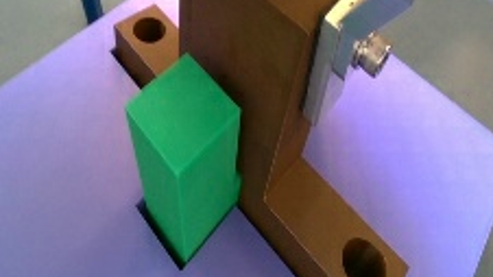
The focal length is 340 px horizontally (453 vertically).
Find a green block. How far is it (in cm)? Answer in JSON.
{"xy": [184, 127], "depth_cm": 12.0}
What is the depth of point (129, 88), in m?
0.20
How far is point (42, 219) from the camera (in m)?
0.16
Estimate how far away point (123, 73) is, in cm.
20.3
